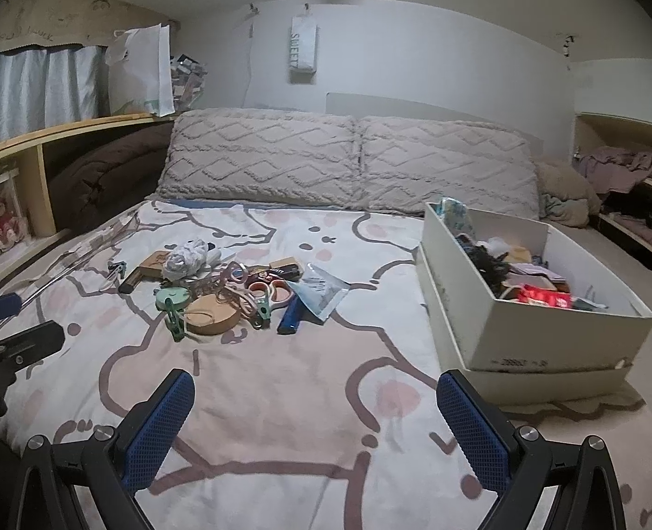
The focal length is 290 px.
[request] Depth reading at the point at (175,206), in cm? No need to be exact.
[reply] 66 cm
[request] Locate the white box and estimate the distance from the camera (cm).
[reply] (537,296), 25 cm
